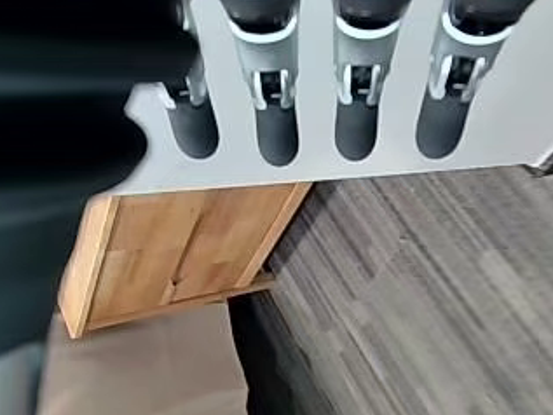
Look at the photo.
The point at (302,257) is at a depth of 100.8 centimeters.
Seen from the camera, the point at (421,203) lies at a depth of 80.2 centimeters.
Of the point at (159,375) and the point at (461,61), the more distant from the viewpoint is the point at (159,375).
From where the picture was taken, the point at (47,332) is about 9.2 centimeters away.
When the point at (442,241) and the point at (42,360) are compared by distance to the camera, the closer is the point at (42,360).
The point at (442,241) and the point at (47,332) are 74.2 centimeters apart.
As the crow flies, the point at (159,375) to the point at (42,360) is 87.8 centimeters.
